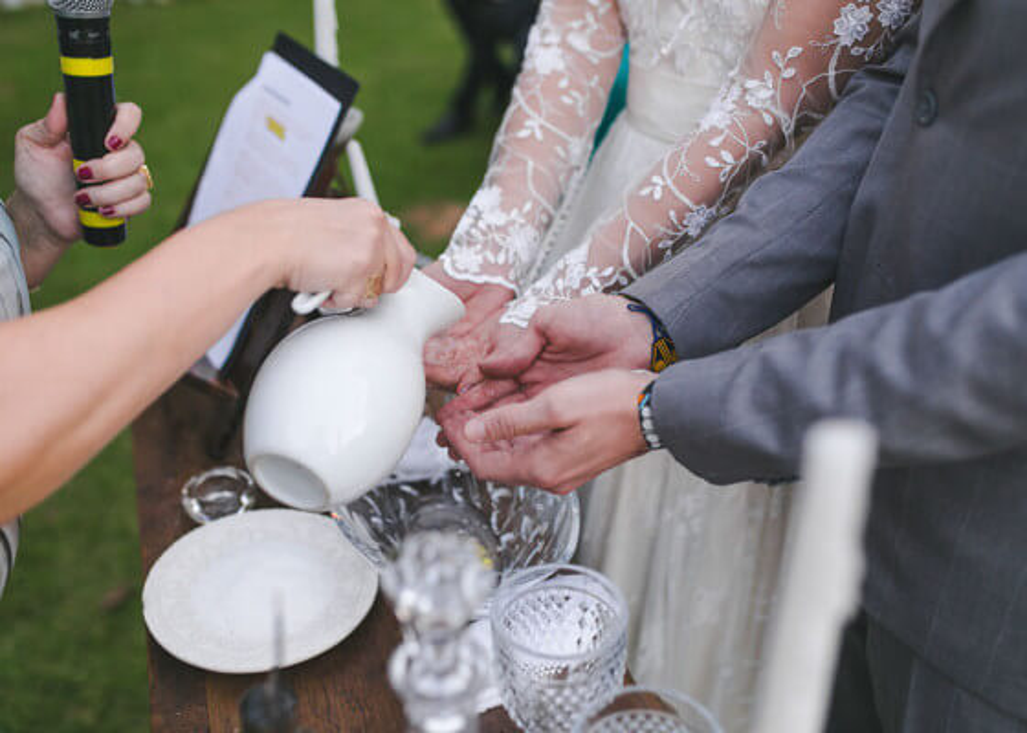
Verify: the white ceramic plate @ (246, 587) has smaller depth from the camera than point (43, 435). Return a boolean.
False

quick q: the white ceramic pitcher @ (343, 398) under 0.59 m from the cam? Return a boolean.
False

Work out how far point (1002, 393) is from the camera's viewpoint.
104.7 cm

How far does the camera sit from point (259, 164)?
162.3 cm

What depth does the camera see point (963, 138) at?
112.9 cm

